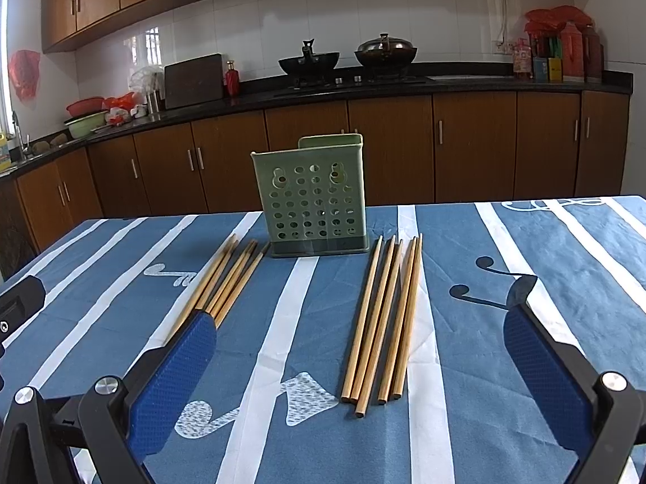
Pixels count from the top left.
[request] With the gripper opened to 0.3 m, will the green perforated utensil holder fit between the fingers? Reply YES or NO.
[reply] YES
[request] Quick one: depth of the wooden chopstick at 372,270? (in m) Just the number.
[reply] 0.386
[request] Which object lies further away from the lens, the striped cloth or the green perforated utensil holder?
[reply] green perforated utensil holder
